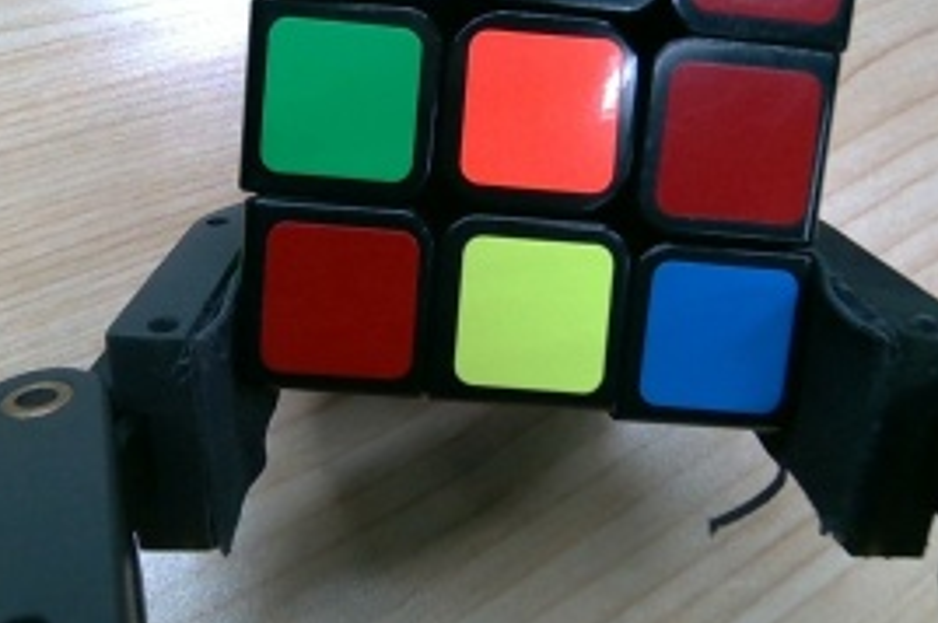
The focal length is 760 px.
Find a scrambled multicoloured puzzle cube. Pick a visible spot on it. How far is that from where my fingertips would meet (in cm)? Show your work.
Where the fingertips would meet: pixel (490, 254), depth: about 11.2 cm
Scrambled multicoloured puzzle cube: pixel (554, 8), depth: about 7.4 cm
Forward = object depth - fingertip depth = 7.4 - 11.2 = -3.8 cm
Right of the fingertips: about 0.3 cm
Down from the fingertips: about -2.5 cm
Total distance = sqrt(forward^2 + right^2 + down^2) = sqrt((-3.8)^2 + 0.3^2 + (-2.5)^2) = 4.6 cm
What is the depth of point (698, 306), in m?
0.076
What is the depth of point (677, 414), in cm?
7.9
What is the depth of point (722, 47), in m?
0.073
